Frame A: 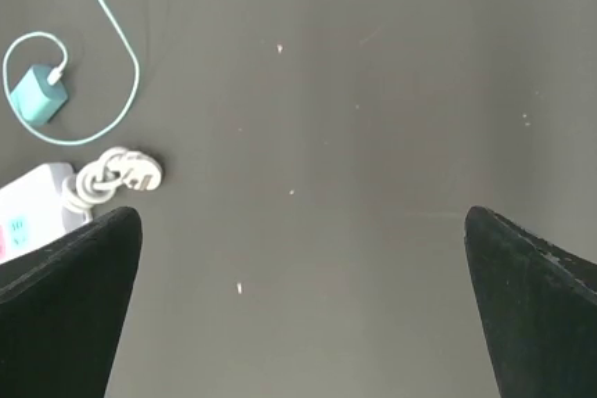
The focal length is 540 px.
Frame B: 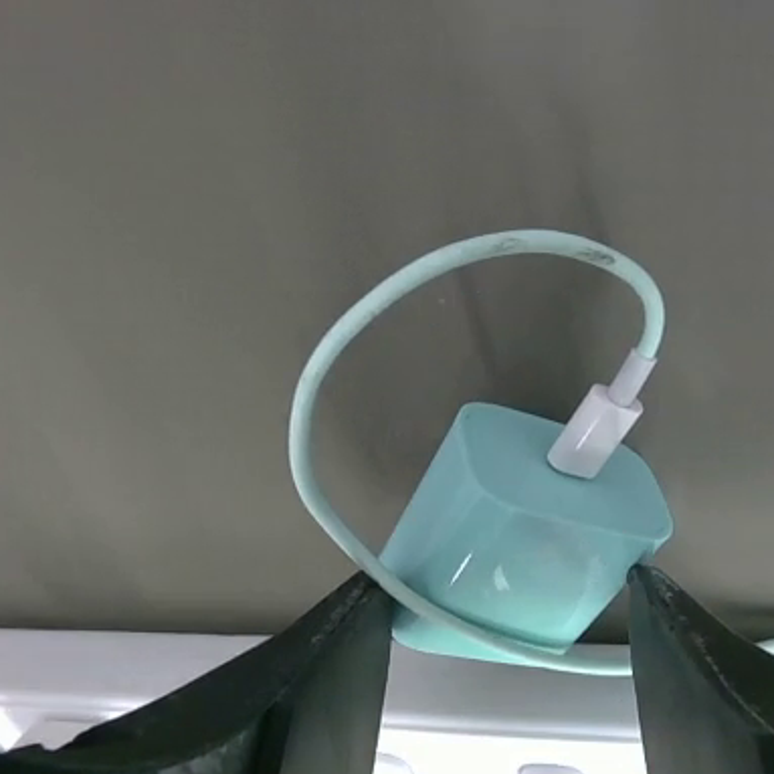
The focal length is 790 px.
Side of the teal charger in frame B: right.
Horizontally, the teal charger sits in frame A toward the left.
